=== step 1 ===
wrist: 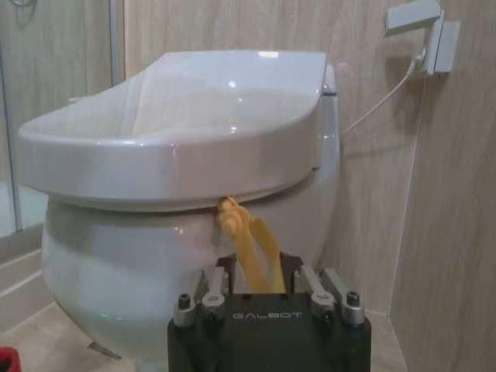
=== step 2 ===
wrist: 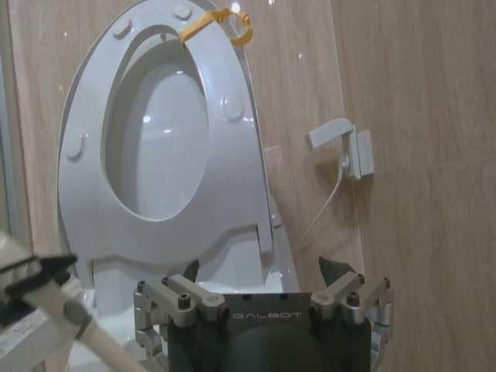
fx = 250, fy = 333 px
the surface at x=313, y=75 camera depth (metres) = 0.796
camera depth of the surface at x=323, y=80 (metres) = 0.793
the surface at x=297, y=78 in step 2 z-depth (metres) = 0.799
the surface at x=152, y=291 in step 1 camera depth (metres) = 0.207
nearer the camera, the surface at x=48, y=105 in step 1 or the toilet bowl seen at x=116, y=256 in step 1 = toilet bowl seen at x=116, y=256 in step 1
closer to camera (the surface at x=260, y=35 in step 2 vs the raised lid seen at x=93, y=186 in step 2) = raised lid seen at x=93, y=186 in step 2
